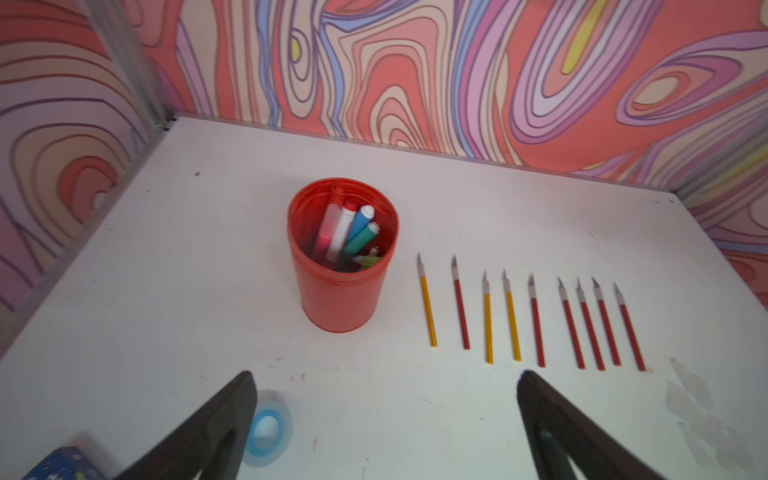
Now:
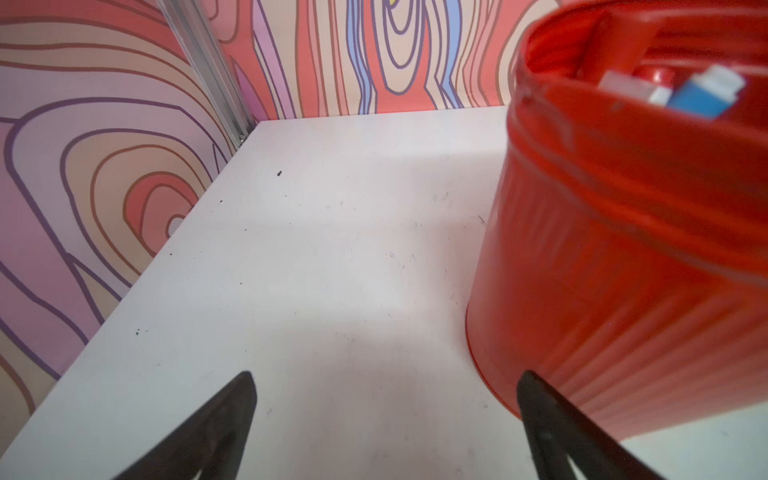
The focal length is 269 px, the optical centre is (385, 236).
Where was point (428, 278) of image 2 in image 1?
[288, 260]
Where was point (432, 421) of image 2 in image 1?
[273, 325]
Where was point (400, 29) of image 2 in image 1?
[300, 77]
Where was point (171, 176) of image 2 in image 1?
[96, 159]
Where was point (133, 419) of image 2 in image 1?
[100, 326]
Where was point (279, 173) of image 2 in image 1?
[196, 173]
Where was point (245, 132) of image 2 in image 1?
[163, 119]
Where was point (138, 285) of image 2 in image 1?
[83, 249]
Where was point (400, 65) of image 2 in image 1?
[301, 100]
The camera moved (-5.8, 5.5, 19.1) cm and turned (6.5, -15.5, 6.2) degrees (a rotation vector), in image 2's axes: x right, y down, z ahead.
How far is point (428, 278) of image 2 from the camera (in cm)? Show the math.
Same point in image 1: (288, 260)
Lens distortion: small
Corrected for the turn = (288, 260) rotated by (-6.5, 15.5, -6.2) degrees = (368, 295)
Disparity in x = 368 - 428 = -60 px
Pixels from centre = 368 - 385 = -17 px
Depth = (focal length × move right - pixels from centre × move ahead) / disparity = (269 × (-5.8) - (-17) × 19.1) / (-60) = (-1560.2 - (-324.7)) / (-60) = -1235.5 / (-60) = 20.6 cm
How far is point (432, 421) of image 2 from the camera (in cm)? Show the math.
Same point in image 1: (273, 325)
Lens distortion: small, but non-square pixels can throw off triangulation
Depth by eye ≈ 14.8 cm
